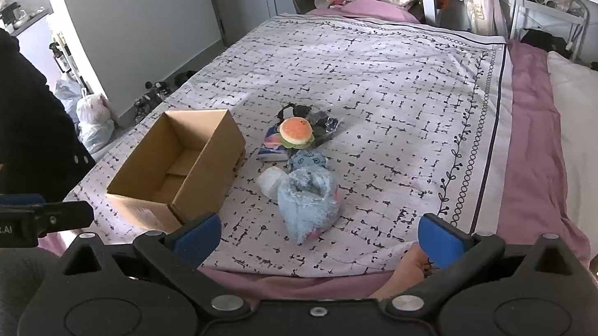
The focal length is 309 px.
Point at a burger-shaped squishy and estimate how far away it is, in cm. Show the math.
Location: (295, 132)
Edge pixels: (281, 138), (312, 128)
Size in the image = sqrt((312 - 281)^2 + (138 - 128)^2) = 33 px
Physical size: about 5.1 cm
Depth = focal length * physical size / size in the image = 309 * 5.1 / 33 = 47.8 cm
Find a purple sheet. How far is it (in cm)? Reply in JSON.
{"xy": [528, 137], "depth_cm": 44.2}
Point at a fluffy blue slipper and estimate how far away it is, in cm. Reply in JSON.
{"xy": [307, 202], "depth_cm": 35.3}
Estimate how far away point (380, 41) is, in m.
0.754
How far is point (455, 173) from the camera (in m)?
0.432
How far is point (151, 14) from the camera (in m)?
1.410
